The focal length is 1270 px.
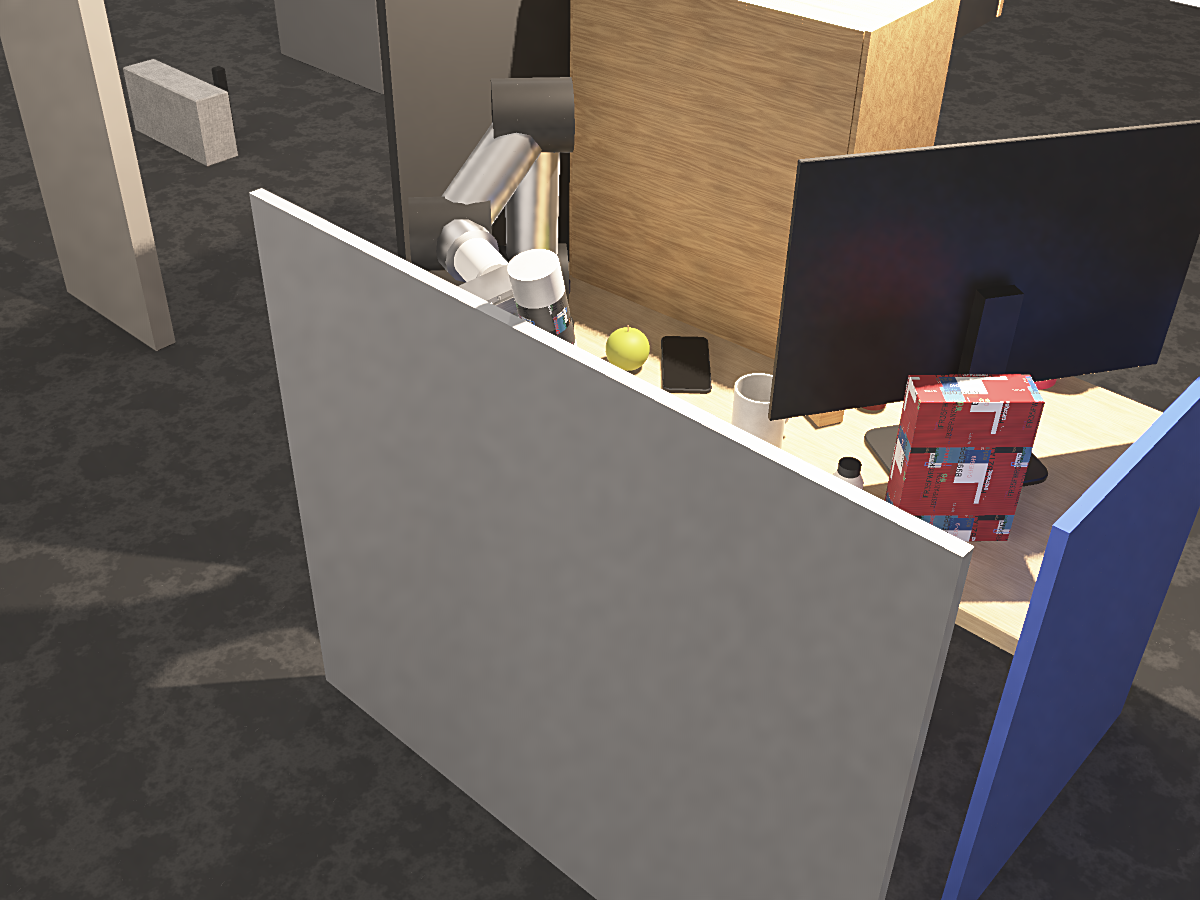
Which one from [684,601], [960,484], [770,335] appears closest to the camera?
[684,601]

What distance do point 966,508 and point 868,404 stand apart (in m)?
0.190

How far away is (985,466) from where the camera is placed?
159.2 centimetres

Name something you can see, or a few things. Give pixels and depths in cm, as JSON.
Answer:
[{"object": "monitor", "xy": [982, 265], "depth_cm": 161.8}]

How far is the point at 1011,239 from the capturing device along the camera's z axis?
160.6 cm

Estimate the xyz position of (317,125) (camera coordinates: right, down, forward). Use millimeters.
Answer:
(-951, -1092, 4282)

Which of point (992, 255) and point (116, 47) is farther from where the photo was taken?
point (116, 47)

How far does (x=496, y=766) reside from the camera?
1.948 metres

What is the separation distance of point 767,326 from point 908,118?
14.64 inches

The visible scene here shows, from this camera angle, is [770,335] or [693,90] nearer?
[693,90]

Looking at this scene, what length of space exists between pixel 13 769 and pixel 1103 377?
2517mm

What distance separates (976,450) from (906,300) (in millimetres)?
210

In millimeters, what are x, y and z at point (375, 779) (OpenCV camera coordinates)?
(-368, 540, 2086)

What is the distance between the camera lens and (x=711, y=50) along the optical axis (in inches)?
71.79

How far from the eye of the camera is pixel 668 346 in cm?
202.7

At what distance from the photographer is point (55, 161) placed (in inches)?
119.63

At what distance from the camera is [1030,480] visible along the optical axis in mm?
1759

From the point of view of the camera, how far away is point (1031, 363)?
5.709ft
